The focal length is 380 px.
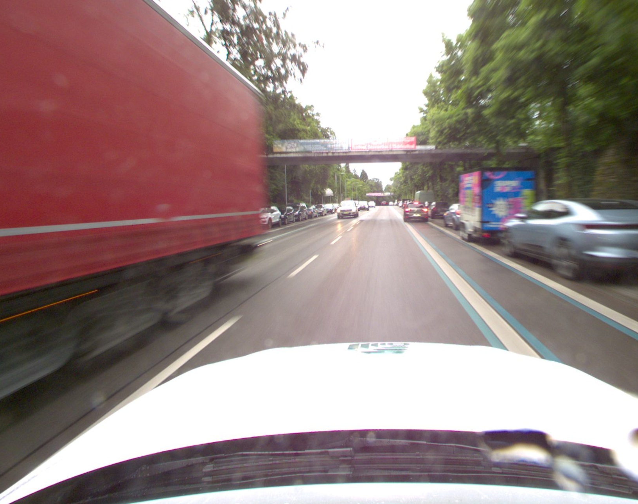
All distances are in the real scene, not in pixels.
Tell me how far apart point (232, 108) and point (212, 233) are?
2353 millimetres

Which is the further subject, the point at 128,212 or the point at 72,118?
the point at 128,212

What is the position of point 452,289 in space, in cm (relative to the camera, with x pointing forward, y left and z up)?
(629, -228, -62)

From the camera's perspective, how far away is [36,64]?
10.3 feet

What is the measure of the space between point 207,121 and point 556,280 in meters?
6.66

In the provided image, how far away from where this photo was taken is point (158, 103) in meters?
4.70

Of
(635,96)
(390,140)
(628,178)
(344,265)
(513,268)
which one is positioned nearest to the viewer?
(513,268)

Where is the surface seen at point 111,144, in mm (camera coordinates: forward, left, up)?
(3947, 1999, 1065)

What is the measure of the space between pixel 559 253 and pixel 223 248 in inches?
245

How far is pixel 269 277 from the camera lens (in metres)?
8.08

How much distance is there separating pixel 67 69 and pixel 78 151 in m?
0.69

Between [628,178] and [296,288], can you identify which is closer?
[296,288]

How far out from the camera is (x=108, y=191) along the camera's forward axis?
3.91 metres

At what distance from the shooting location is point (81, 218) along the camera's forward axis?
142 inches

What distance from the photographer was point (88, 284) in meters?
3.64

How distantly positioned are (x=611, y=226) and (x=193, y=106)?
276 inches

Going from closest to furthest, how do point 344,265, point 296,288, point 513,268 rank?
point 296,288, point 513,268, point 344,265

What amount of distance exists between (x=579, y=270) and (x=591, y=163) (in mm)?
18879

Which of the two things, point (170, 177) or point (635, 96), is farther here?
point (635, 96)

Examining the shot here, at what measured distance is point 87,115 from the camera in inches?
143

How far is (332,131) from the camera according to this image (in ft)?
158

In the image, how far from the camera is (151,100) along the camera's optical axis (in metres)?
4.59

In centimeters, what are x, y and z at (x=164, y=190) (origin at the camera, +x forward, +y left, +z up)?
(482, 182, 76)
